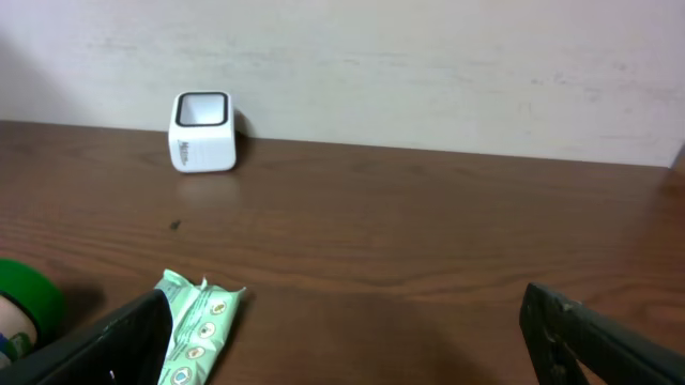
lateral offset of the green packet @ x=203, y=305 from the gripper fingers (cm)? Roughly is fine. About 11 cm left, I think.
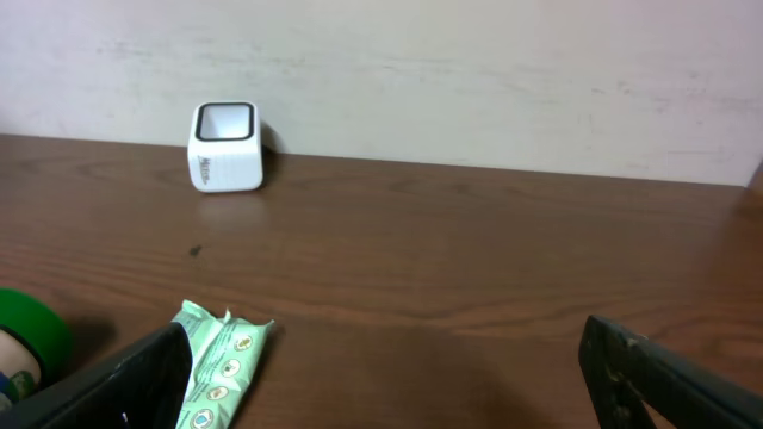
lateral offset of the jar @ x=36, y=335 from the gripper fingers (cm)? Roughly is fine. About 21 cm left, I think.
